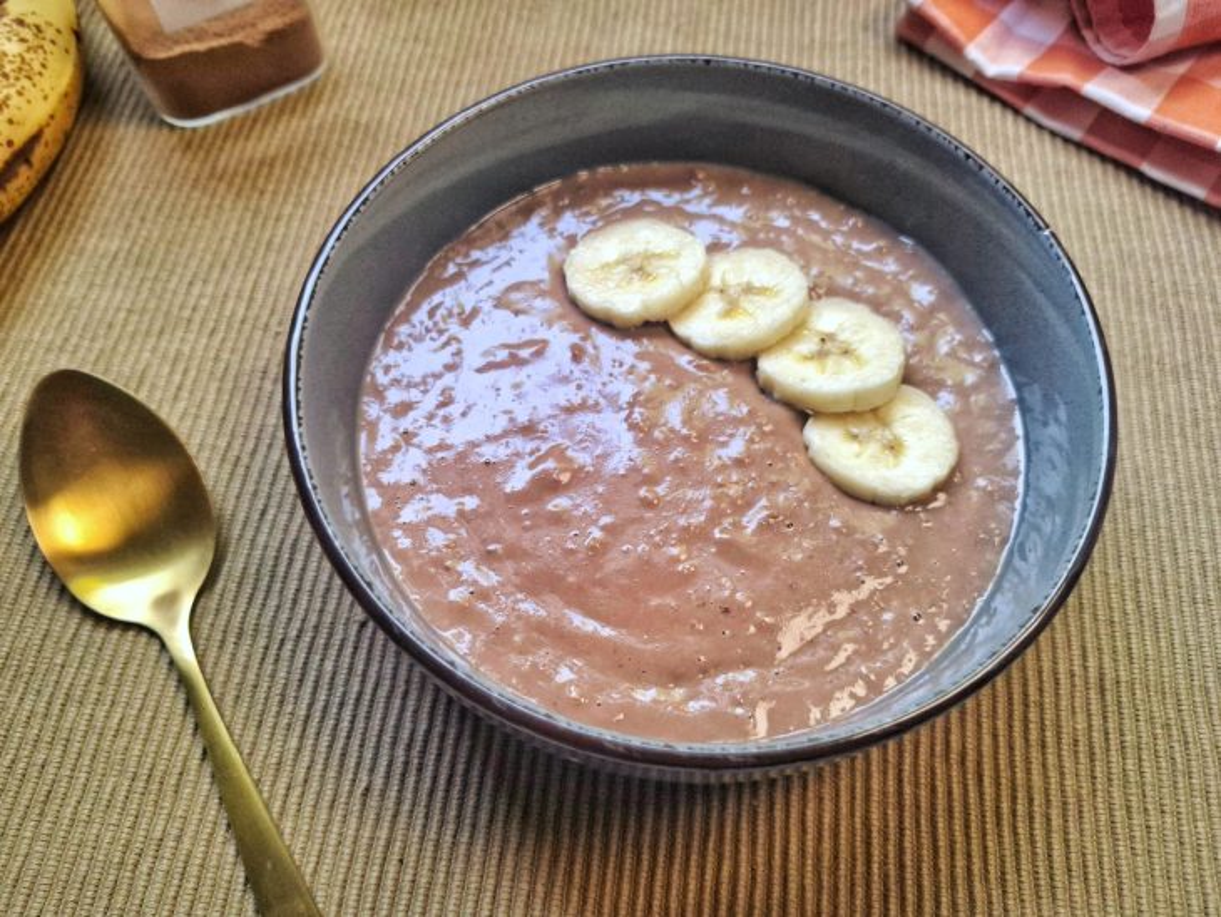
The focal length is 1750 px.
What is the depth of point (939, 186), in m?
0.35
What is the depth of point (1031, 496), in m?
0.33
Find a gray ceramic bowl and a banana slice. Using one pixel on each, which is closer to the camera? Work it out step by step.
Gray ceramic bowl: at (746, 138), depth ≈ 36.9 cm
Banana slice: at (885, 449), depth ≈ 33.2 cm
Compare the depths: 33.2 < 36.9
Answer: banana slice
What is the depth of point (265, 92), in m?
0.40
